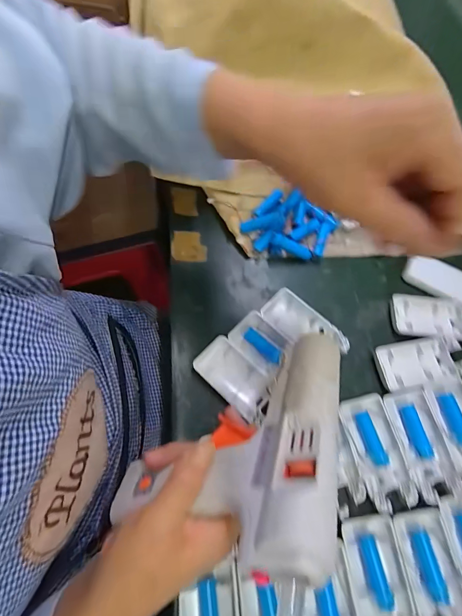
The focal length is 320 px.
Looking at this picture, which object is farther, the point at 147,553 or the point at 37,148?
the point at 37,148

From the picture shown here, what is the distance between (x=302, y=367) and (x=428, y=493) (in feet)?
0.557

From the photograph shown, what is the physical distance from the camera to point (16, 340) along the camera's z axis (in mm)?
187

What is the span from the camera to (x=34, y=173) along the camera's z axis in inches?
8.32

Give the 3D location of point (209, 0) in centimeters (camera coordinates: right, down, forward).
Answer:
(-1.8, -27.2, 28.5)

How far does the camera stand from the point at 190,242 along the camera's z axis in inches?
15.27

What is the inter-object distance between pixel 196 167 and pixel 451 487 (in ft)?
1.164

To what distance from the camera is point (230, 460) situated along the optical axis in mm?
209

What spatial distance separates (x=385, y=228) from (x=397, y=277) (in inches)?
8.79

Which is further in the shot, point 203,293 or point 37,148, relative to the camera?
point 203,293

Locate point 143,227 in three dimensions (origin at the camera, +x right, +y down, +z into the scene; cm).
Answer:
(-17.3, -16.0, 63.8)

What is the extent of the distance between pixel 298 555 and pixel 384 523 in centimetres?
16.9

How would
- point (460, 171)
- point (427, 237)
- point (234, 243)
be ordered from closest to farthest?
1. point (460, 171)
2. point (427, 237)
3. point (234, 243)

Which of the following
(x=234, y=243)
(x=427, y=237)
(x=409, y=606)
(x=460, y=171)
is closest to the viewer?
(x=460, y=171)

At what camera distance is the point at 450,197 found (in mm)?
161

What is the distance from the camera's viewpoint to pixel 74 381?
0.237 meters

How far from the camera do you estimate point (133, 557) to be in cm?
18.2

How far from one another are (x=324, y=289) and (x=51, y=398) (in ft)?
0.939

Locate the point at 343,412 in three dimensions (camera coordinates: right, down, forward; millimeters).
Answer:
(109, 101, 301)

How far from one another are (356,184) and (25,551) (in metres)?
0.302

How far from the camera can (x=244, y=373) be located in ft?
1.056

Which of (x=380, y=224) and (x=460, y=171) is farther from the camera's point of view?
(x=380, y=224)

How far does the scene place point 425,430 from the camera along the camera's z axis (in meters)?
0.296
